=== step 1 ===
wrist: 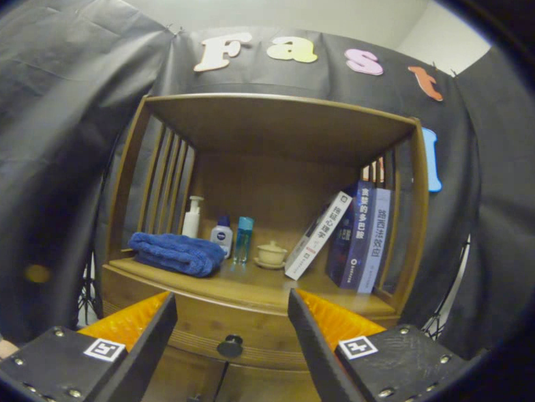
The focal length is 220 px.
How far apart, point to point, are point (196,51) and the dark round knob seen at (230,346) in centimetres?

134.7 cm

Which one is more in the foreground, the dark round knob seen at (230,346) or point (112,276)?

the dark round knob seen at (230,346)

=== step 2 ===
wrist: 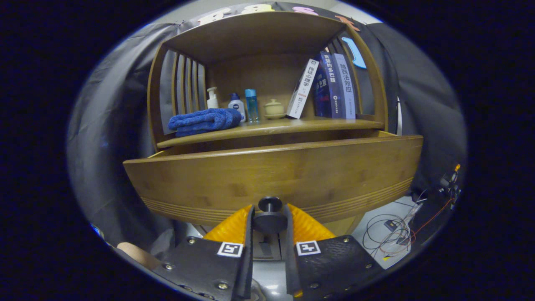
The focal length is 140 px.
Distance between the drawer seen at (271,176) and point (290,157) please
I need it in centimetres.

3.2 cm

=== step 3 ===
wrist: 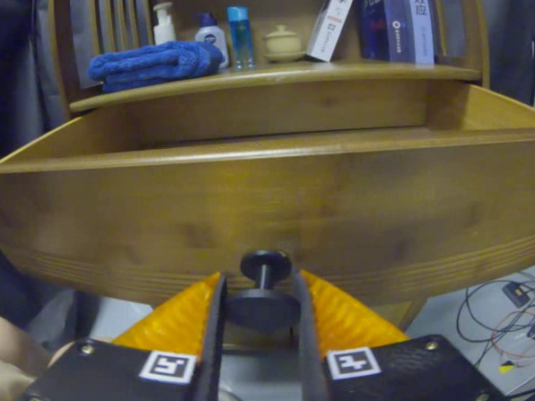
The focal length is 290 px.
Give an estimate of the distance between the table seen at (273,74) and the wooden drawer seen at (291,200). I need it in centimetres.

21.1 cm

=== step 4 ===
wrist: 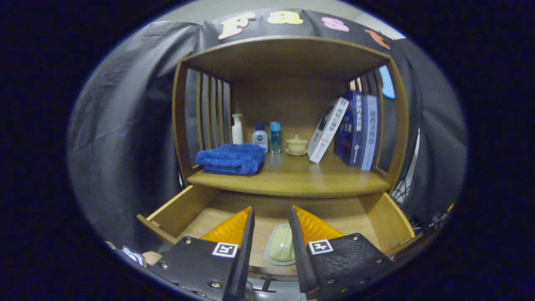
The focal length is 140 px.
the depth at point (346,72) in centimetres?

34.0 cm

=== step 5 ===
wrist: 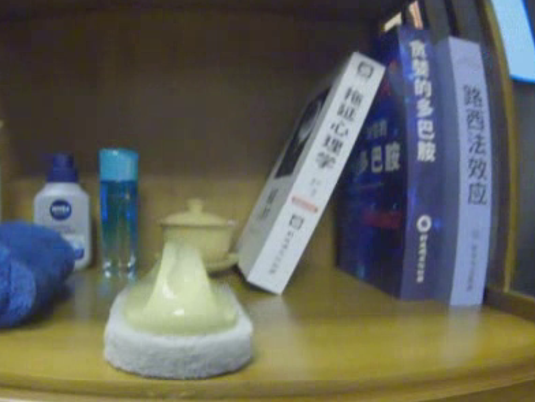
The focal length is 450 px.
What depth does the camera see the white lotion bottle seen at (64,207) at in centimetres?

43.5 cm

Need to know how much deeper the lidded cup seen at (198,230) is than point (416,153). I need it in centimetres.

6.3 cm

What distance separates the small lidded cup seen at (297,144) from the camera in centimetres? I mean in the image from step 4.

48.0 cm

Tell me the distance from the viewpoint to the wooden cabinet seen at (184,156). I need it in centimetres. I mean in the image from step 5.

52.9 cm

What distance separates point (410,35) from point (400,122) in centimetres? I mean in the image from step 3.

16.5 cm

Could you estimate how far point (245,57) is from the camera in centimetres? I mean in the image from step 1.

85.0 cm

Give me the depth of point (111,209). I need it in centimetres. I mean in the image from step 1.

33.9 cm

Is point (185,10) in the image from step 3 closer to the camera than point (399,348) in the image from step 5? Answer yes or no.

no

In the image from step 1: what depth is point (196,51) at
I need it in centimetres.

87.6 cm

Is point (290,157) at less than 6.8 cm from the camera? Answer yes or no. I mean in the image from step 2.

no

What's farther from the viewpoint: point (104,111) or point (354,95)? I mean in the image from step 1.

point (354,95)

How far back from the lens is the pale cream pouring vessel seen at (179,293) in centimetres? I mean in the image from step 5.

20.0 cm

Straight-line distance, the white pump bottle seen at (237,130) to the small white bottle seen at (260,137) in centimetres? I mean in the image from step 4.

9.8 cm

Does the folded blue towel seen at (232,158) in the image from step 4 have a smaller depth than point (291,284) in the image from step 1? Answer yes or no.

yes

